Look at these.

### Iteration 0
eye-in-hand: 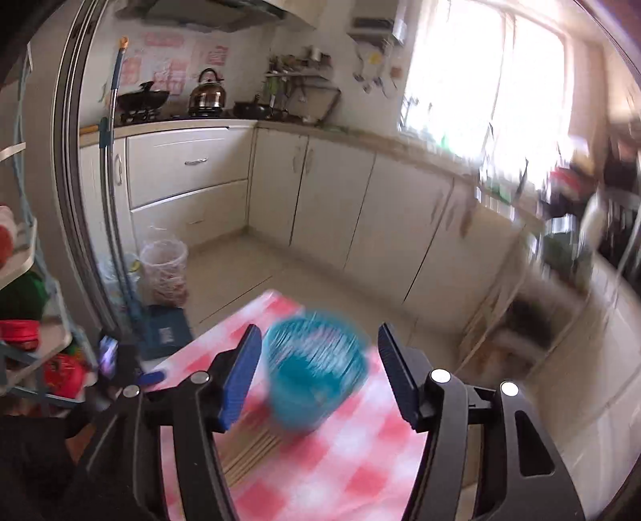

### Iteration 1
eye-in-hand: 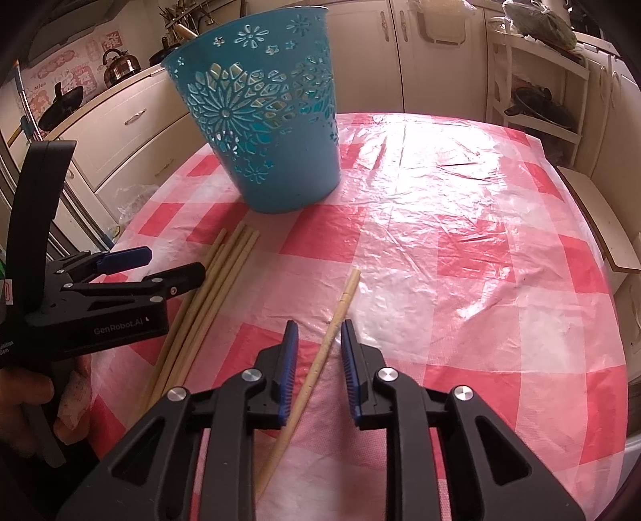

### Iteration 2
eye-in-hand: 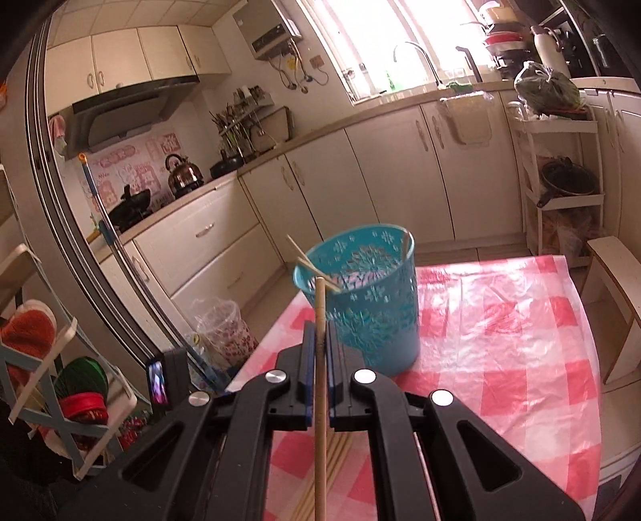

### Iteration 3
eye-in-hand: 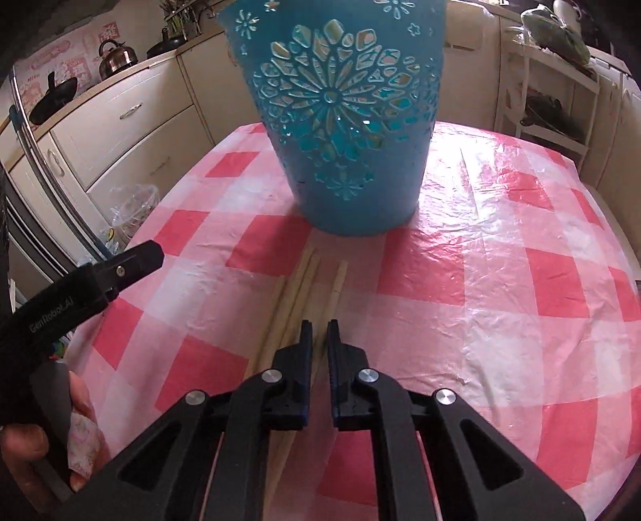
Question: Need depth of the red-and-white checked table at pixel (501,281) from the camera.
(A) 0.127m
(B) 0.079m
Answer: (A) 0.127m

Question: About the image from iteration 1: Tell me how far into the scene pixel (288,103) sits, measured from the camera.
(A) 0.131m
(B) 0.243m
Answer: (A) 0.131m

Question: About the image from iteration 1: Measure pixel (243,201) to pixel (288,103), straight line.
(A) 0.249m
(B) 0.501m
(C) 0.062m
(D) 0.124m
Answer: (D) 0.124m

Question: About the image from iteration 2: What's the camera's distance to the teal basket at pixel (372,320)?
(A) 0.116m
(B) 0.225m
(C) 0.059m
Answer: (B) 0.225m

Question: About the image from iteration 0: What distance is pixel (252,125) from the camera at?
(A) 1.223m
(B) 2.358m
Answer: (A) 1.223m

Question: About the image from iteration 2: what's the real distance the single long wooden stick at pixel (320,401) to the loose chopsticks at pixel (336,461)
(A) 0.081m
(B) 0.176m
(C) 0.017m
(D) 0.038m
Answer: (B) 0.176m

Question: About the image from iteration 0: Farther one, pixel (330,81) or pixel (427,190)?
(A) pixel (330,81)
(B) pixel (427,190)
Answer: (A) pixel (330,81)

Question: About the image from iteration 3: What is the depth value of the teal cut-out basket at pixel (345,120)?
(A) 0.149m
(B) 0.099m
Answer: (B) 0.099m

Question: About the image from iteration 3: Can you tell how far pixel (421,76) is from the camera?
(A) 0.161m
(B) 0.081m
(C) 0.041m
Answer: (B) 0.081m

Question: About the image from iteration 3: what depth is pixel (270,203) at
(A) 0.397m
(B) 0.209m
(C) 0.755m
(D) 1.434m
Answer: (B) 0.209m

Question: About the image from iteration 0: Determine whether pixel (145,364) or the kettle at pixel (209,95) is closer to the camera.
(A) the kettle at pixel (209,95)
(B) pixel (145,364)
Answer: (B) pixel (145,364)

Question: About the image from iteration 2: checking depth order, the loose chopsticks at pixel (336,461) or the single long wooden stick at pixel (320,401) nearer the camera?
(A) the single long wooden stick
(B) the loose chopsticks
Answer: (A) the single long wooden stick

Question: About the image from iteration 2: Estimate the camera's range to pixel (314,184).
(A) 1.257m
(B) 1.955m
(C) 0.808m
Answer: (A) 1.257m

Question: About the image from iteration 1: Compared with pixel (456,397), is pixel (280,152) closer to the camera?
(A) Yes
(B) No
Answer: (B) No

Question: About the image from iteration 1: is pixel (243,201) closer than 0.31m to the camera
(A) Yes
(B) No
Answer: (A) Yes

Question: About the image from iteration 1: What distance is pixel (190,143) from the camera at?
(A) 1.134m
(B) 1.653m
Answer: (A) 1.134m

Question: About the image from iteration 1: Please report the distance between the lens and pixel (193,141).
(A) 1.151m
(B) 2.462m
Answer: (A) 1.151m

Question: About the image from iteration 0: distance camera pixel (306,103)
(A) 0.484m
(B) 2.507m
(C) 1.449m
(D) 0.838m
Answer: (C) 1.449m

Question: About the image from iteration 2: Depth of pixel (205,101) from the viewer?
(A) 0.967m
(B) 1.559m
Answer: (B) 1.559m

